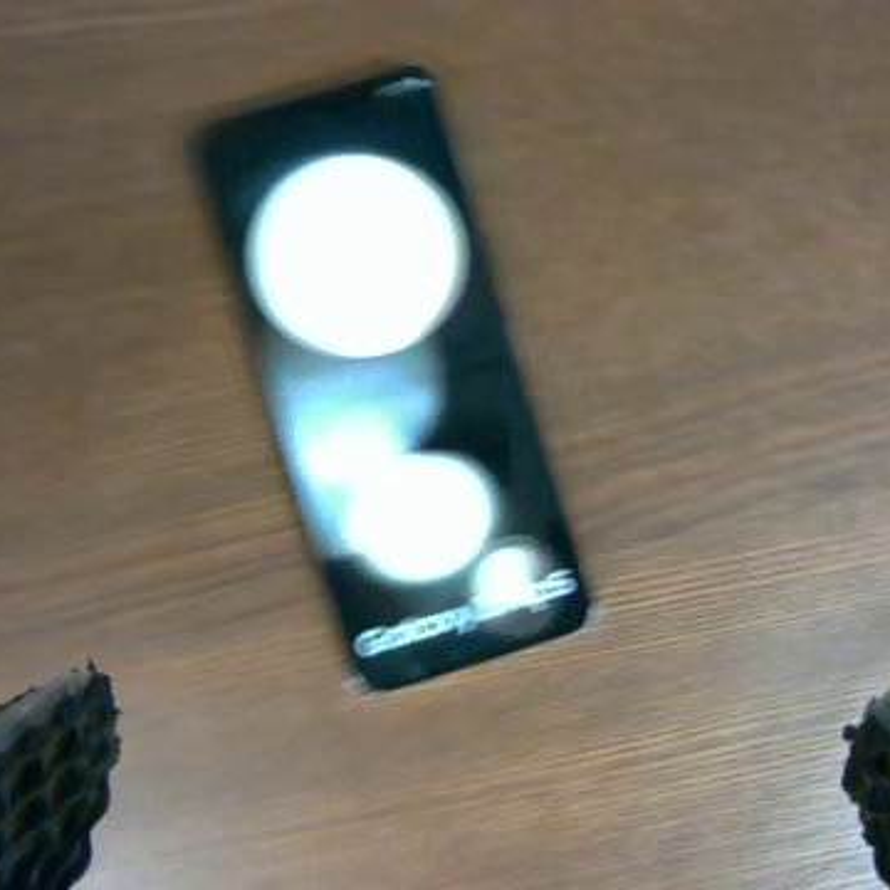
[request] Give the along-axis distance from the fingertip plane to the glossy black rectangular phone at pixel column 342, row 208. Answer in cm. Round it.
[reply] The glossy black rectangular phone at pixel column 342, row 208 is 16 centimetres ahead.
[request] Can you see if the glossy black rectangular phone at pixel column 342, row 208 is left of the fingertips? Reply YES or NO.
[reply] YES
